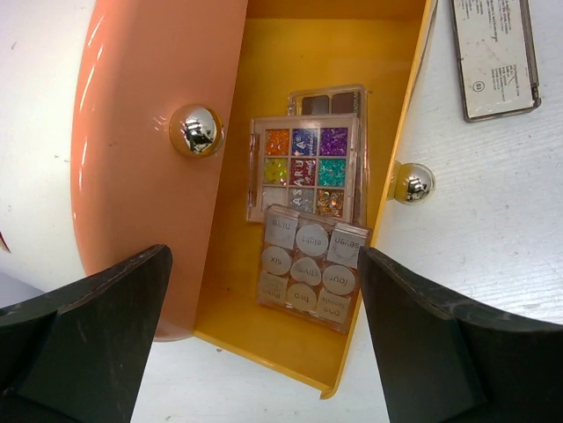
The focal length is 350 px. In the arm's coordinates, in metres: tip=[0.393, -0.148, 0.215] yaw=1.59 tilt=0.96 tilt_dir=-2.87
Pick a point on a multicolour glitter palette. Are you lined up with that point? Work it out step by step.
Multicolour glitter palette: at (303, 168)
Spot straight below the gripper: (303, 245)
Error right in the picture ≈ -0.003 m
Error up in the picture ≈ 0.048 m
Picture right, in the arm's axes = (cos(yaw), sin(yaw)) = (cos(1.59), sin(1.59)) = (-0.019, 1.000)
Picture up, in the arm's axes = (-sin(yaw), cos(yaw)) = (-1.000, -0.019)
Move = error right × picture right + error up × picture up = -0.003 × (-0.019, 1.000) + 0.048 × (-1.000, -0.019) = (-0.048, -0.004) m
New position = tip + move = (0.393, -0.148) + (-0.048, -0.004) = (0.345, -0.152) m
Length of the move = √((-0.048)² + (-0.004)²) = 0.048 m
Lined up (within 0.02 m)? 0.048 ≥ 0.02, so no
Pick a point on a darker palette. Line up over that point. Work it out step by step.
Darker palette: at (327, 99)
Spot straight below the gripper: (303, 245)
Error right in the picture ≈ 0.013 m
Error up in the picture ≈ 0.094 m
Picture right, in the arm's axes = (cos(yaw), sin(yaw)) = (cos(1.59), sin(1.59)) = (-0.019, 1.000)
Picture up, in the arm's axes = (-sin(yaw), cos(yaw)) = (-1.000, -0.019)
Move = error right × picture right + error up × picture up = 0.013 × (-0.019, 1.000) + 0.094 × (-1.000, -0.019) = (-0.094, 0.011) m
New position = tip + move = (0.393, -0.148) + (-0.094, 0.011) = (0.299, -0.137) m
Length of the move = √((-0.094)² + 0.011²) = 0.095 m
Already lined up (within 0.02 m)? 0.095 ≥ 0.02, so no
